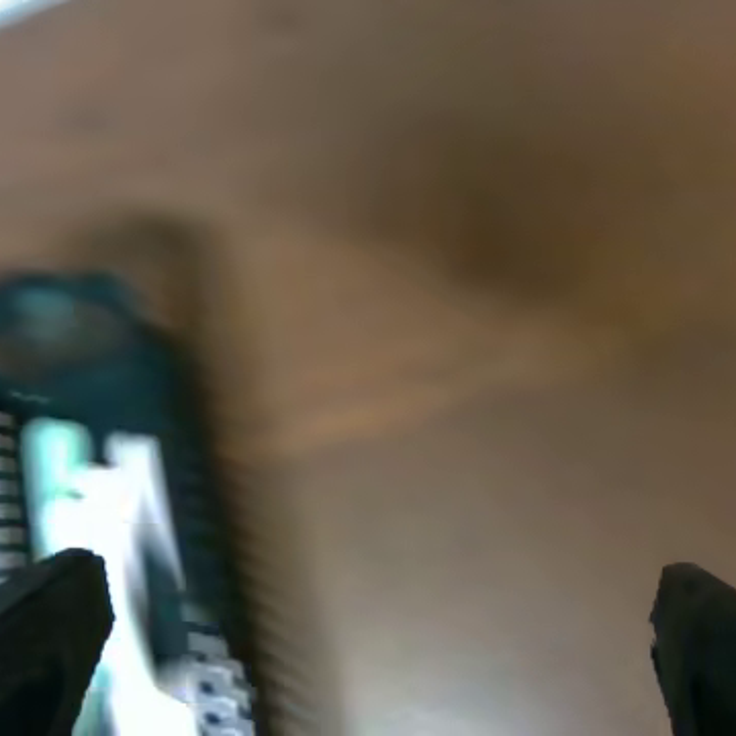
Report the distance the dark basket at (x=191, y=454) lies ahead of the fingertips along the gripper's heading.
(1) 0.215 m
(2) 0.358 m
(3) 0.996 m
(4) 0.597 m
1
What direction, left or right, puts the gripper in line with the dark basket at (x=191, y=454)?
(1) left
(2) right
1
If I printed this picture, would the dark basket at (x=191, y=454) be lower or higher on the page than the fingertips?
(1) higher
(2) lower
1
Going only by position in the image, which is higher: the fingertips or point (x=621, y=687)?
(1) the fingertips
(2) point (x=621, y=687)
1
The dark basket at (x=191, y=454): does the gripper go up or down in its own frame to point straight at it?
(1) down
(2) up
1
